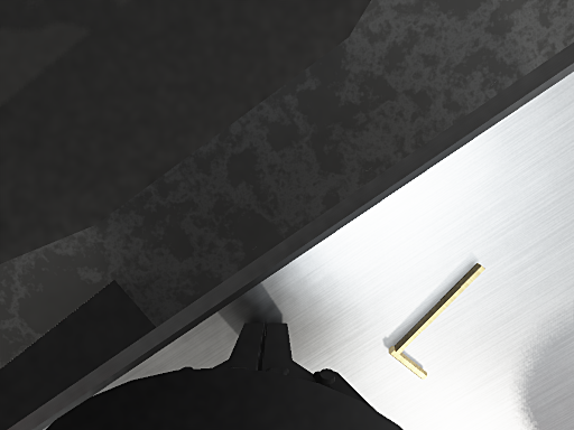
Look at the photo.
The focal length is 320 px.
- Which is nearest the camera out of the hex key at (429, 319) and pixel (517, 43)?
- the hex key at (429, 319)
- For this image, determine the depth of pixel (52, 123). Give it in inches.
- 10.2 inches
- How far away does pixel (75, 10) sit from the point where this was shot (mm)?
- 172 millimeters
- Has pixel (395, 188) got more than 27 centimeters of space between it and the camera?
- no
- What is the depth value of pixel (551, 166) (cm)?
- 11.8 centimeters
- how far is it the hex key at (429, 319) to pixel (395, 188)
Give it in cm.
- 5.3 centimeters
